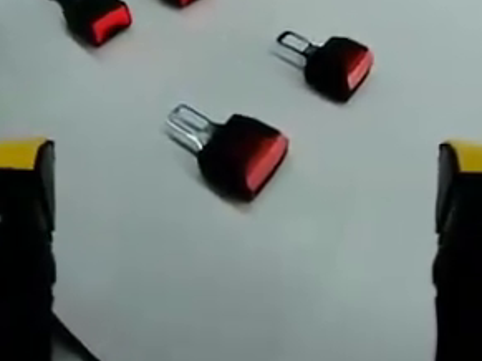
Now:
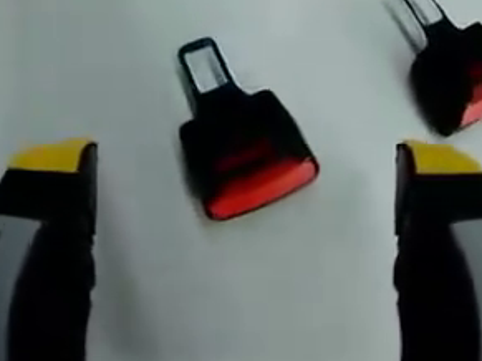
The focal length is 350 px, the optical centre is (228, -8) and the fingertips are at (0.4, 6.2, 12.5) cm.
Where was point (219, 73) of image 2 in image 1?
[198, 118]
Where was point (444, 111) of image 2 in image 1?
[337, 89]
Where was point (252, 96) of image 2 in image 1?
[228, 116]
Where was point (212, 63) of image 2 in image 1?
[192, 115]
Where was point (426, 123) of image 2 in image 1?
[328, 99]
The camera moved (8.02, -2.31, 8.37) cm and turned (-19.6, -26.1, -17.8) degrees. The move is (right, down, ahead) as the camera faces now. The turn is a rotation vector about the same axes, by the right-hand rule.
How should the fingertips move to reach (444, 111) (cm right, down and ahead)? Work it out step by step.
Match in image 1: (337, 89)
Lens distortion: too large to triangulate
Depth ≈ 13.6 cm
Right of the camera ≈ 10.3 cm
Down from the camera ≈ 5.7 cm
From the fingertips = (right, down, depth) − fingertips = (10.3, 5.7, 13.6) − (0.4, 6.2, 12.5) = (9.9, -0.5, 1.1) cm
Between the fingers? no
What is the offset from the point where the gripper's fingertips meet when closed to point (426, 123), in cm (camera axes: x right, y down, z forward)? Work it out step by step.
Match in image 1: (328, 99)
Lens distortion: too large to triangulate
Depth ≈ 14.5 cm
Right of the camera ≈ 9.9 cm
Down from the camera ≈ 6.5 cm
From the fingertips = (right, down, depth) − fingertips = (9.9, 6.5, 14.5) − (0.4, 6.2, 12.5) = (9.5, 0.3, 2.0) cm
Between the fingers? no
